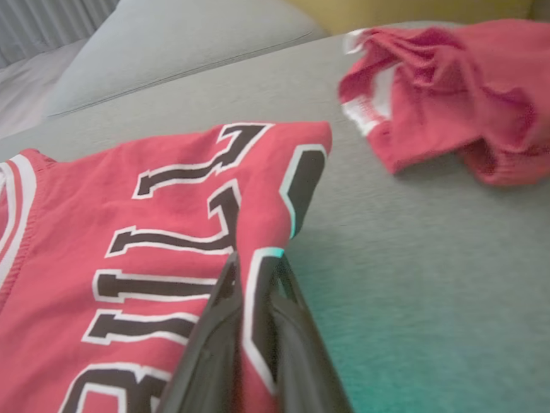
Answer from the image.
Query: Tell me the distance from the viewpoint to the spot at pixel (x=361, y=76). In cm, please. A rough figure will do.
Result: 22
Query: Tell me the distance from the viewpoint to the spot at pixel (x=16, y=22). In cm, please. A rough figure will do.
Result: 276
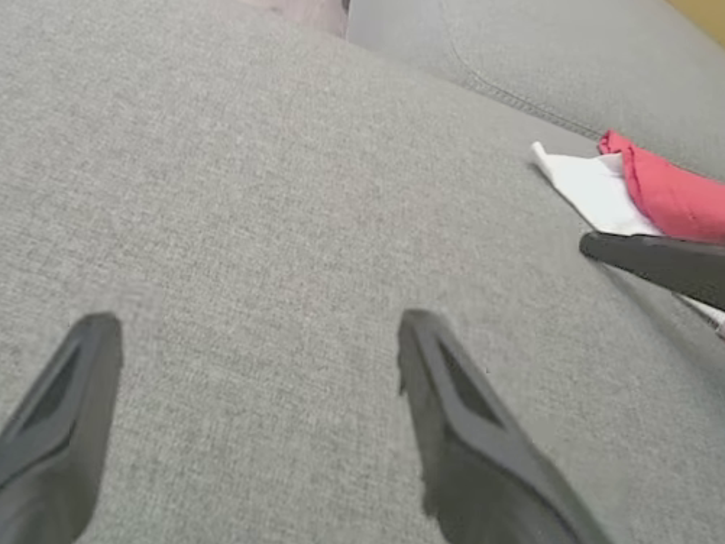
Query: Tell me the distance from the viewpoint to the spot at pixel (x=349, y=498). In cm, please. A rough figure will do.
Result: 17
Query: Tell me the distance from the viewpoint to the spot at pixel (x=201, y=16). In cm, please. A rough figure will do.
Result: 36
